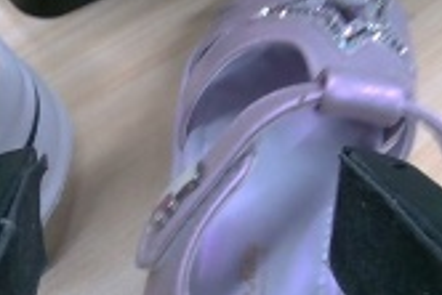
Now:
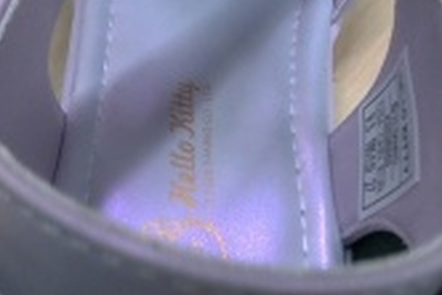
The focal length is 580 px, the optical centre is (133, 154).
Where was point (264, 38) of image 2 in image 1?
[311, 213]
